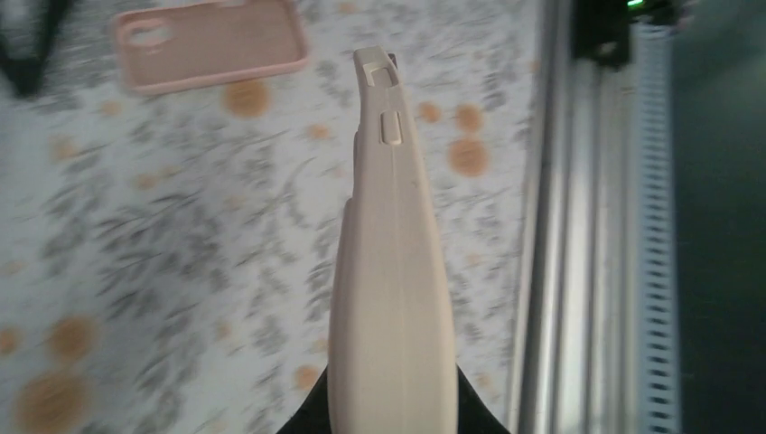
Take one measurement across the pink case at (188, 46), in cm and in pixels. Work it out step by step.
Actual size ≈ 15.6 cm
Opposite edges: (118, 56), (302, 31)
Size in pixels = √((302 − 118)² + (56 − 31)²) = 186 px
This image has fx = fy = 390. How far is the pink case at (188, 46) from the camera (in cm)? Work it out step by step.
Depth = focal length × actual size / size in pixels = 390 × 15.6 / 186 = 32.7 cm
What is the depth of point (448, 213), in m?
0.343
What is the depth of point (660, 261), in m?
0.366
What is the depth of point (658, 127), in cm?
41.2
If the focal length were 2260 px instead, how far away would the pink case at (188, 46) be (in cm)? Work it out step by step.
Depth = focal length × actual size / size in pixels = 2260 × 15.6 / 186 = 189.5 cm
